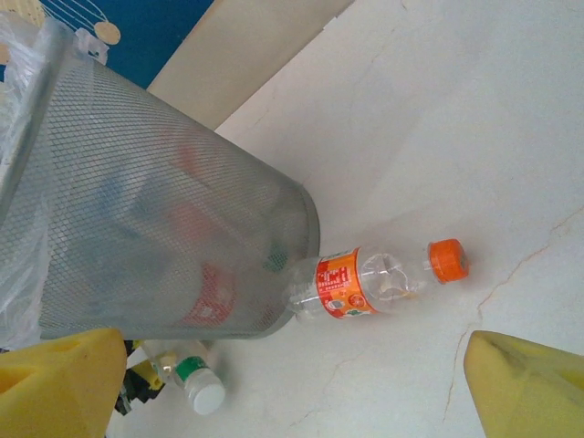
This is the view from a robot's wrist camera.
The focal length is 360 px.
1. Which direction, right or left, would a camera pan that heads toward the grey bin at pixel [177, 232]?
left
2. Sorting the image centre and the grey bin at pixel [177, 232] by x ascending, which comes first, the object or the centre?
the object
